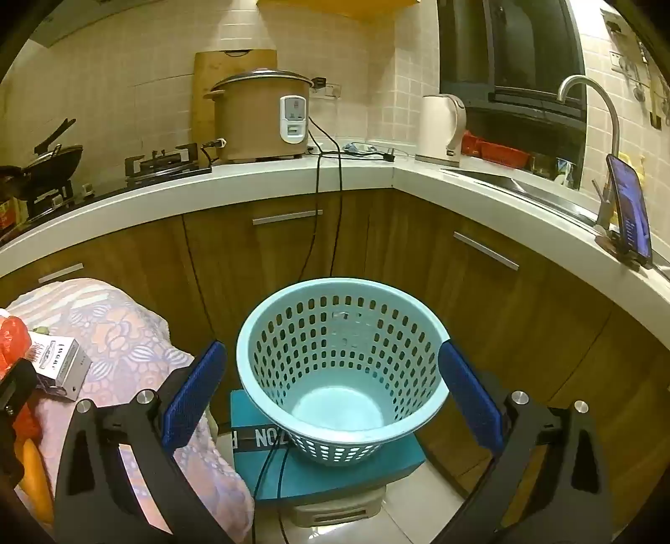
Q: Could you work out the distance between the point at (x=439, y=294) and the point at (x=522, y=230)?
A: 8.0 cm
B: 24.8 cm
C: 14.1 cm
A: B
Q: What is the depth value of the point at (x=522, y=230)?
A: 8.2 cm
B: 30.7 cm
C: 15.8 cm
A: B
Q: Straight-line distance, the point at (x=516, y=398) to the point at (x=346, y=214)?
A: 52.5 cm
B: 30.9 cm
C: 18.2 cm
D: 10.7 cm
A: A
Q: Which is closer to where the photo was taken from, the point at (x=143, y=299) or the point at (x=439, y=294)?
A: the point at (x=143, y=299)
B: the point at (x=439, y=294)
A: A
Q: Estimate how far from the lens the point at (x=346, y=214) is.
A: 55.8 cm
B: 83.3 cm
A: A
